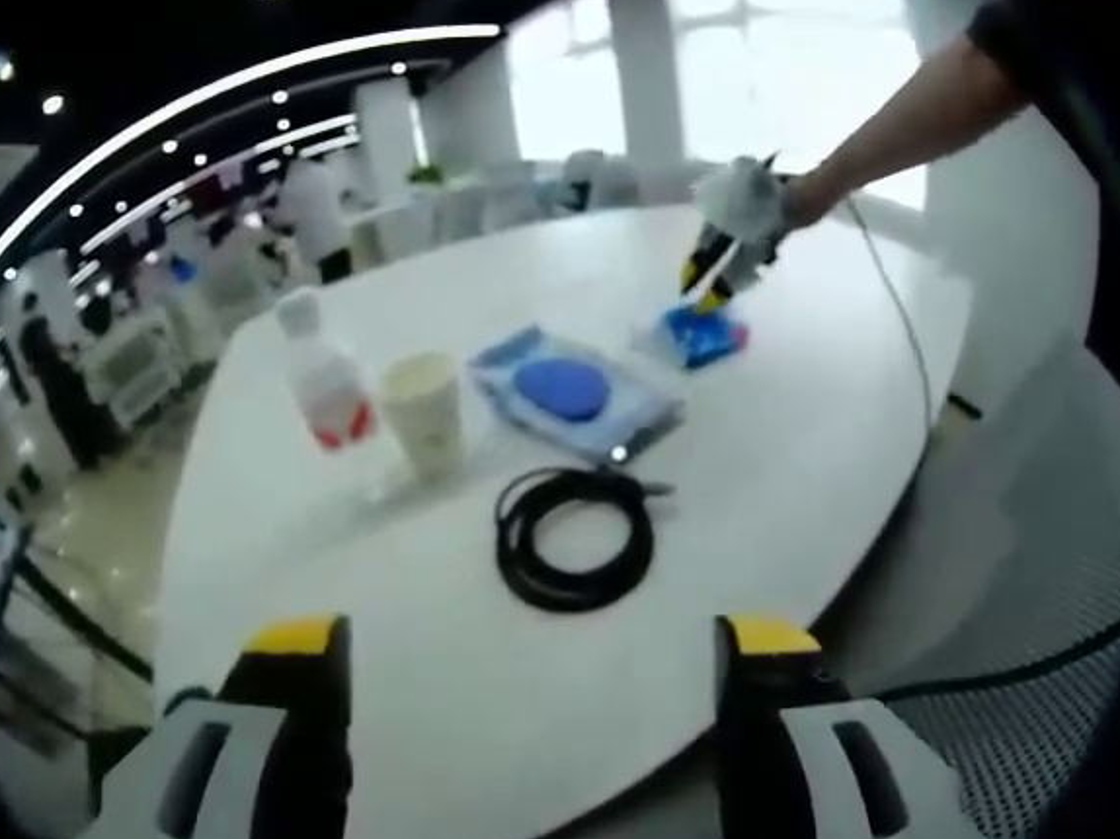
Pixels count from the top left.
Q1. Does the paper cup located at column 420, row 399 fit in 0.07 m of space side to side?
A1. Yes.

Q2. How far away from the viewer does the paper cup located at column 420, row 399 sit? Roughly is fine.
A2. 29 cm.

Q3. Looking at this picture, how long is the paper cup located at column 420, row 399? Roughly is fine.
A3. 10 cm.

